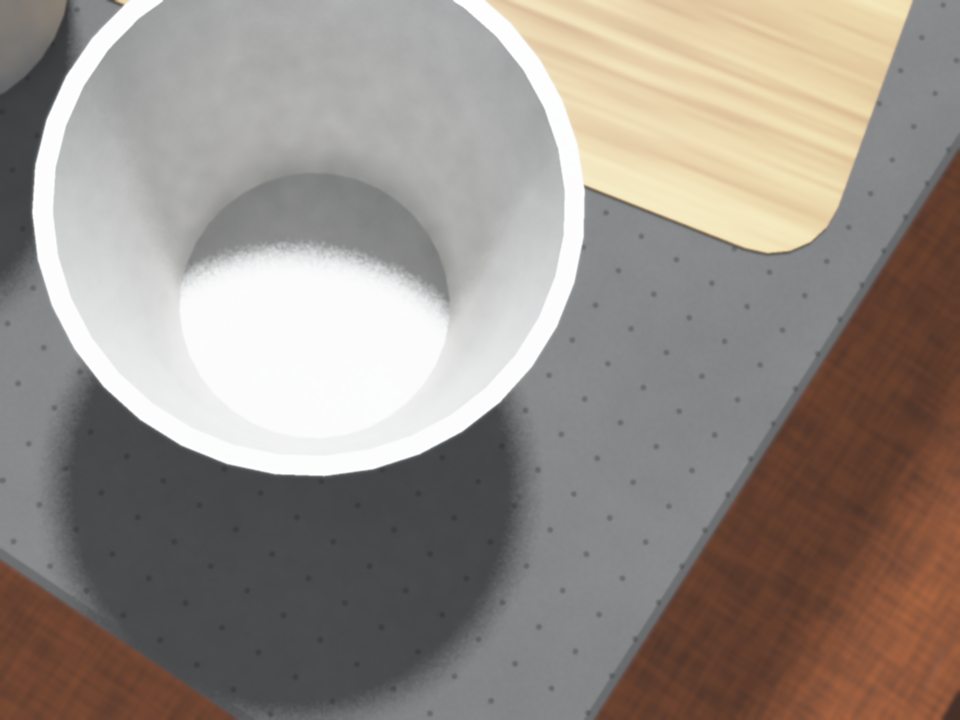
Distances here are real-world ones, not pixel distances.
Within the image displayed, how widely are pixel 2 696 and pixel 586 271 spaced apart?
3.023 feet

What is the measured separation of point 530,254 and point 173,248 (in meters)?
0.09

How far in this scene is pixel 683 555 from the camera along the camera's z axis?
42.2 centimetres

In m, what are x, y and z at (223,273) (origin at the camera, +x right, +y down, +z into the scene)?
(-0.053, -0.018, 0.419)

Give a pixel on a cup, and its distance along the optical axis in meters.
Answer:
[308, 222], 0.422 meters

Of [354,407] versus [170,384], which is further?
[354,407]

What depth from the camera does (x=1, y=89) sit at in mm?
420

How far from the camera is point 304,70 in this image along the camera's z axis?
37.4cm

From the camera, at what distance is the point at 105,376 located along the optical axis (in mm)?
318

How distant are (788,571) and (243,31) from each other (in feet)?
3.30

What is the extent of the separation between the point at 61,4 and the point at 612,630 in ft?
0.56

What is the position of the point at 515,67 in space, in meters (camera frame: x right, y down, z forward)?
(0.006, -0.048, 0.333)

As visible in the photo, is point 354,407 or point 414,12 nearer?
point 414,12

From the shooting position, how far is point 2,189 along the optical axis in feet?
1.39

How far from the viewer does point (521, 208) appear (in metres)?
0.36

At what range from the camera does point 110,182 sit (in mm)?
354

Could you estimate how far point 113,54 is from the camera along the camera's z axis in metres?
0.33

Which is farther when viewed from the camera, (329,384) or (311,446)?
(329,384)
